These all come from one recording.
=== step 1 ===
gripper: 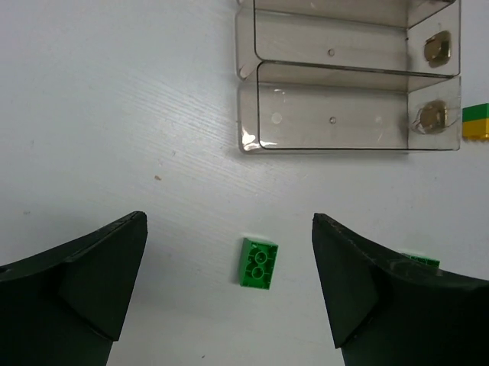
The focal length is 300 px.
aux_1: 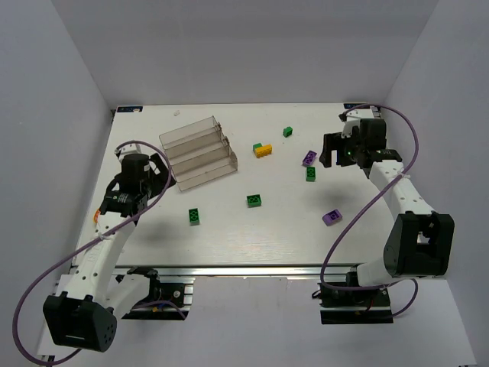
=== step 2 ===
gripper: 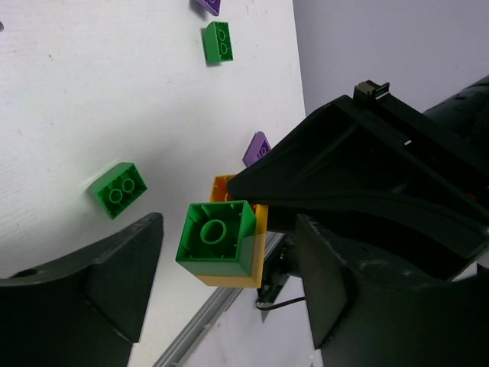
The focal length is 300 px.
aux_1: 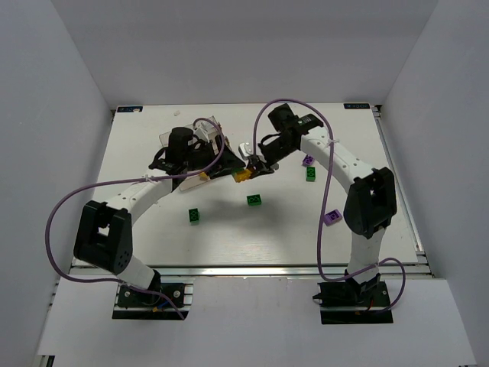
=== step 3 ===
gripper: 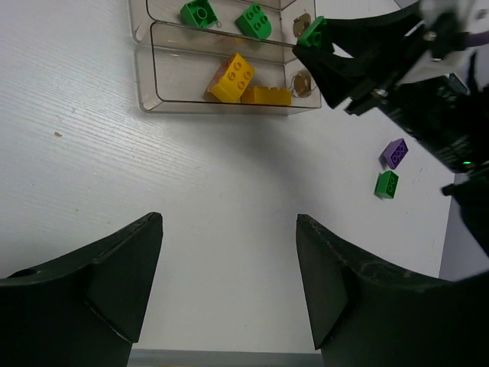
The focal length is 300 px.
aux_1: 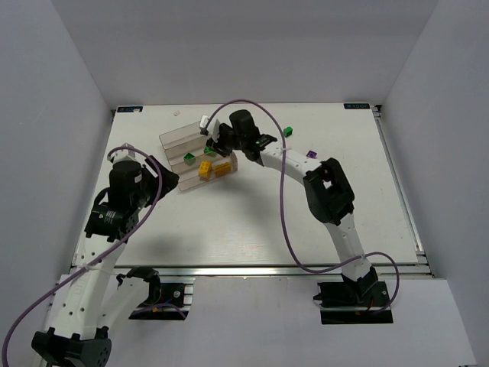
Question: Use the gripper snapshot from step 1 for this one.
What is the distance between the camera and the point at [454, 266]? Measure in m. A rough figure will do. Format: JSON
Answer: {"result_m": 0.41}

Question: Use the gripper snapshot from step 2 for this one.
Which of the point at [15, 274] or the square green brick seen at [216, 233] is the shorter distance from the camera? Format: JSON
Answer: {"result": "point at [15, 274]"}

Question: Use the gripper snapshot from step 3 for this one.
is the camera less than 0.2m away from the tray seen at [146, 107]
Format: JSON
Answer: {"result": false}

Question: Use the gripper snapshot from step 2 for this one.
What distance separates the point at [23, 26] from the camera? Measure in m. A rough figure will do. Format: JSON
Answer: {"result_m": 0.22}

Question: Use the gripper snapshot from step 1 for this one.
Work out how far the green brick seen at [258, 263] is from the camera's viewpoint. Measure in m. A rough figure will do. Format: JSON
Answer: {"result_m": 0.31}

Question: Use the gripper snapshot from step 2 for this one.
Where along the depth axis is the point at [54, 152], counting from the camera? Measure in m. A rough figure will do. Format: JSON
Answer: {"result_m": 0.25}

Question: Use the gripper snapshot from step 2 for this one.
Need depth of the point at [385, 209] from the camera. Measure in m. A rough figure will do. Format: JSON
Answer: {"result_m": 0.14}

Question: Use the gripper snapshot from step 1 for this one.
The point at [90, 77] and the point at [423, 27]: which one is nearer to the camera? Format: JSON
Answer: {"result": "point at [90, 77]"}

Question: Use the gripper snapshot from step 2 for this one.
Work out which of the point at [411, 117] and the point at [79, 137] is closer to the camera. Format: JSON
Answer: {"result": "point at [411, 117]"}

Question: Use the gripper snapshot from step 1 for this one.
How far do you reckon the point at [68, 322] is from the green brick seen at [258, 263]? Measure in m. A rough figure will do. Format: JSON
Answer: {"result_m": 0.24}

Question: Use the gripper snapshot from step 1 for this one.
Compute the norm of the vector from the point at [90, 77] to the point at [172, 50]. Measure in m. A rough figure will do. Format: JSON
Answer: {"result_m": 0.08}

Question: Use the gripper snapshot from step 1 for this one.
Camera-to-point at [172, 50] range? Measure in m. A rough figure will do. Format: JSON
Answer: {"result_m": 0.30}

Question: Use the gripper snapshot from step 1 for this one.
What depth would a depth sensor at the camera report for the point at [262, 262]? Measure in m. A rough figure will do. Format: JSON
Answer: {"result_m": 0.31}

